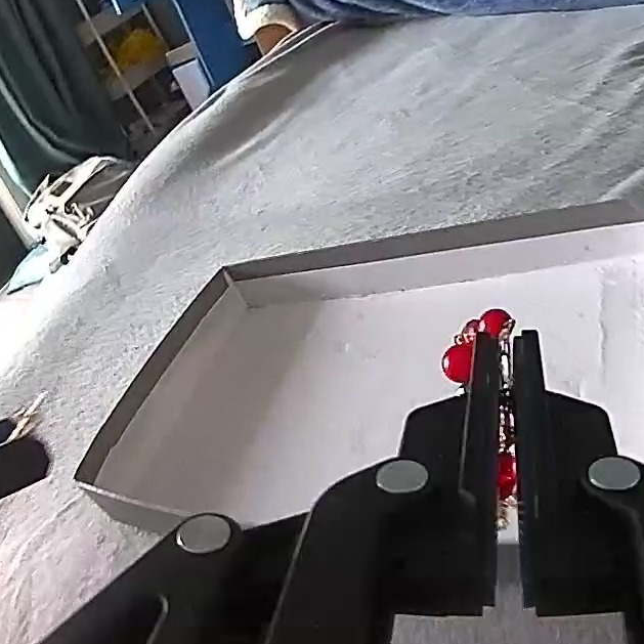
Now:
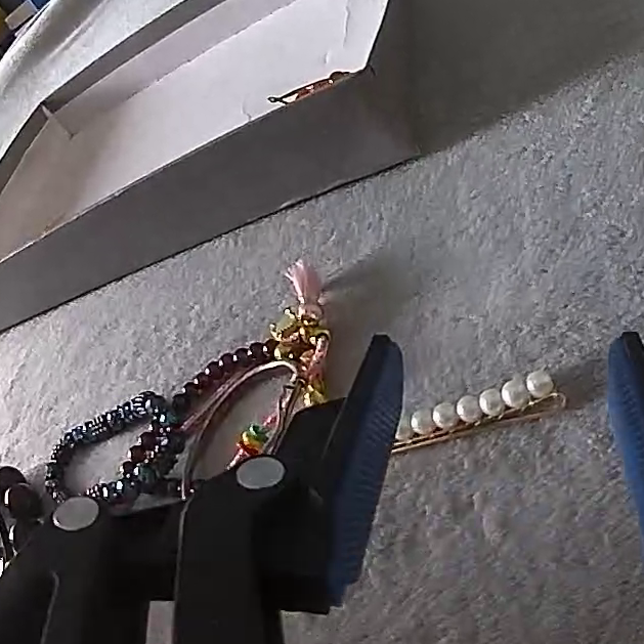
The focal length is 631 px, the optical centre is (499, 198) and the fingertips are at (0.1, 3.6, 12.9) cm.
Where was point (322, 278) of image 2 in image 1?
out of view
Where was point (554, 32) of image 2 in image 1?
out of view
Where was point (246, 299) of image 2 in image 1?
out of view
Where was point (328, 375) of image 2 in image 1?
out of view
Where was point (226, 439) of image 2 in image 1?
out of view
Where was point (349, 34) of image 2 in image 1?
[607, 366]
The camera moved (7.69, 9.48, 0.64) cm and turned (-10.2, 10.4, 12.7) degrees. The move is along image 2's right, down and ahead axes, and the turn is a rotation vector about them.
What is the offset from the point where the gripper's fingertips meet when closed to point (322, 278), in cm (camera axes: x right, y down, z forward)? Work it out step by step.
Same point in image 1: out of view, so can't triangulate
Depth: about 18.3 cm
Right of the camera: about -5.3 cm
Down from the camera: about 2.4 cm
From the fingertips = (right, down, depth) - fingertips = (-5.3, 2.4, 18.3) - (0.1, 3.6, 12.9) = (-5.4, -1.2, 5.4) cm
If I closed now, would that point be between the fingertips? no
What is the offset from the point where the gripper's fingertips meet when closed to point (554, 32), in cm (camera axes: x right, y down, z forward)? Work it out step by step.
Same point in image 1: out of view, so can't triangulate
Depth: about 22.7 cm
Right of the camera: about 2.0 cm
Down from the camera: about -6.2 cm
From the fingertips = (right, down, depth) - fingertips = (2.0, -6.2, 22.7) - (0.1, 3.6, 12.9) = (1.9, -9.8, 9.8) cm
If I closed now, would that point be between the fingertips? no
